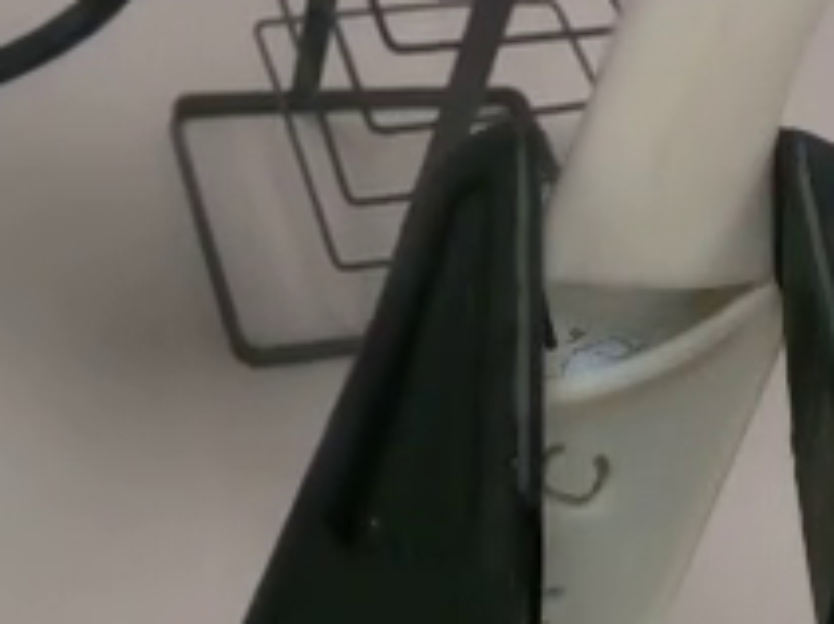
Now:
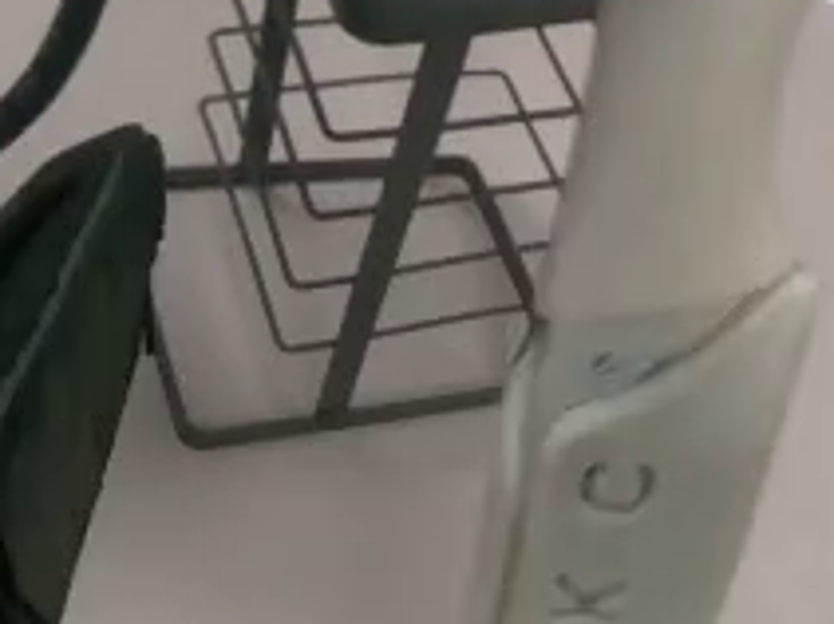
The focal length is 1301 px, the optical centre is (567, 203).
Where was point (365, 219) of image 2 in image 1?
[425, 134]
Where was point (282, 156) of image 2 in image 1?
[342, 80]
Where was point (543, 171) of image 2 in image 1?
[586, 90]
